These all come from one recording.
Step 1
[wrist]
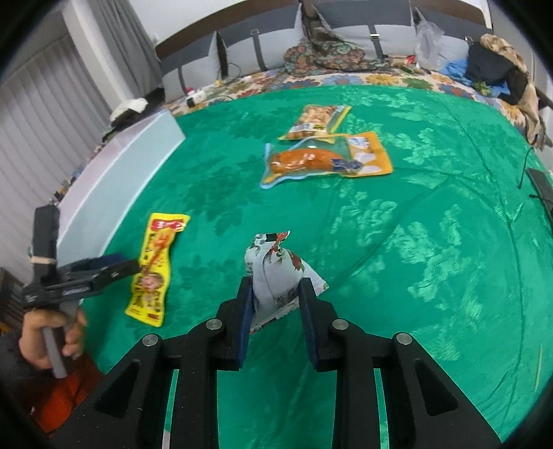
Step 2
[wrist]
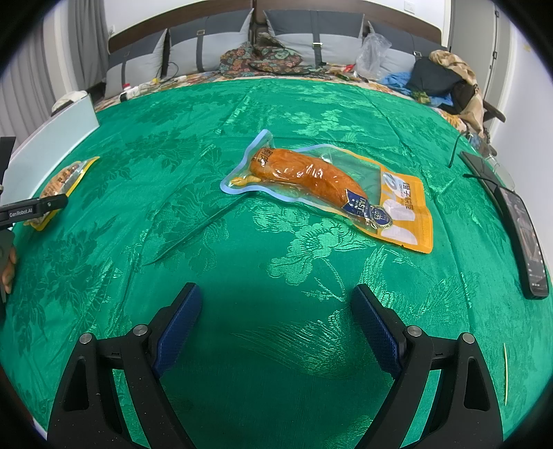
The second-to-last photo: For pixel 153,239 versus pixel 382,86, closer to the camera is pixel 153,239.
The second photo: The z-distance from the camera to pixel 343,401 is 7.9 cm.
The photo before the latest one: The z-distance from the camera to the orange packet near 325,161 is 26.3 cm.
